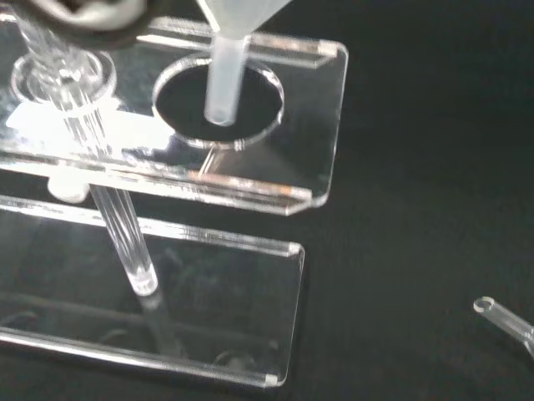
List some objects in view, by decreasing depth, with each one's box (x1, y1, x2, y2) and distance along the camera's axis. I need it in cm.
1. clear acrylic rack: [0, 8, 348, 387]; 33.2 cm
2. clear glass test tube: [14, 5, 158, 296]; 17.9 cm

